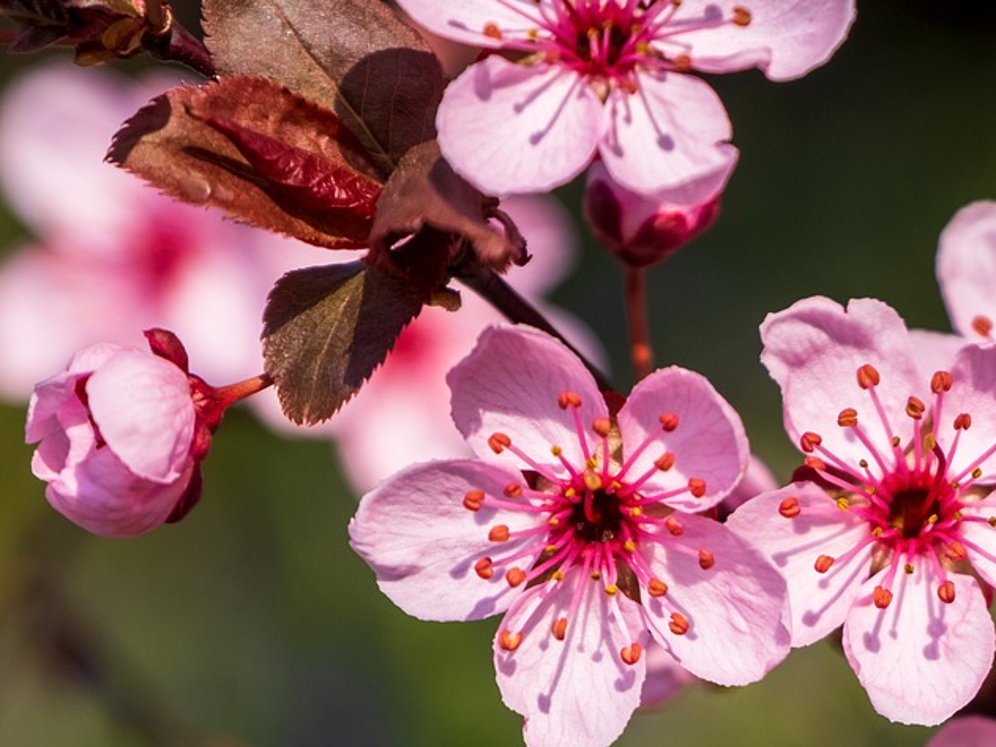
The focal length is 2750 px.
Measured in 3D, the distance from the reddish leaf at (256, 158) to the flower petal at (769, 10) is three centimetres.
